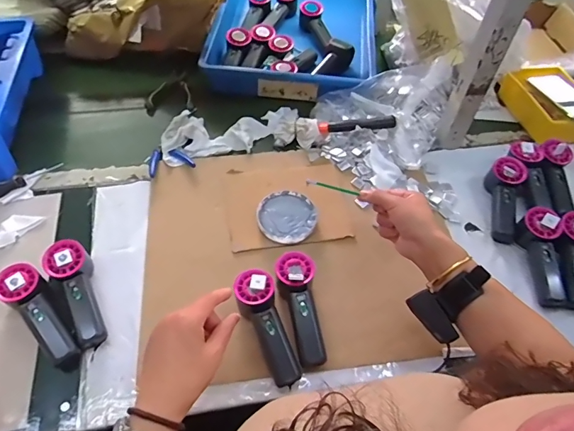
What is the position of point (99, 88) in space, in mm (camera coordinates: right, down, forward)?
(-455, -309, 1009)

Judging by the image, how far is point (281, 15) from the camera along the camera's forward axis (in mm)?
1082

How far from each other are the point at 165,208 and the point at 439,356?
0.490 m

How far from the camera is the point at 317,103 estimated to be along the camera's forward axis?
0.884 metres

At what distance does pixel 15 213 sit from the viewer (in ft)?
2.290

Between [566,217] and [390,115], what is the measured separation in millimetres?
350

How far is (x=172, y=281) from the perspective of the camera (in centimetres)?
64.4

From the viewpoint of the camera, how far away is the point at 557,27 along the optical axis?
3.636 ft

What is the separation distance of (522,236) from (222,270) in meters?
0.498

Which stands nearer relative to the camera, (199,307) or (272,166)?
(199,307)

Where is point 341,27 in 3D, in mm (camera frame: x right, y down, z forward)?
(169, -579, 1277)

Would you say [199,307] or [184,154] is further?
[184,154]

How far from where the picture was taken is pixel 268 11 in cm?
107.4

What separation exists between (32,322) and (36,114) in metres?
0.616

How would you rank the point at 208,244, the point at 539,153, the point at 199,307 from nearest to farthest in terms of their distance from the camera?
the point at 199,307 → the point at 208,244 → the point at 539,153

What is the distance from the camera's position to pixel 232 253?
67.6 cm

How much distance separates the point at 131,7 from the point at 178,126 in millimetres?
309

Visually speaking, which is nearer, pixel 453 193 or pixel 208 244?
pixel 208 244

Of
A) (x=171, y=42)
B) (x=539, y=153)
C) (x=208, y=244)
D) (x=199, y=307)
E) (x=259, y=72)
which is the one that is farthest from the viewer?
(x=171, y=42)

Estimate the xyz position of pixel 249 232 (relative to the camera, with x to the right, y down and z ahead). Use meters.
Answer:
(-0.064, 0.029, 0.697)

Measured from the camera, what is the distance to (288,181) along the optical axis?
29.84 inches

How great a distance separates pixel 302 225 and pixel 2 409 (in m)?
0.482

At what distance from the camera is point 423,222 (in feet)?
1.823
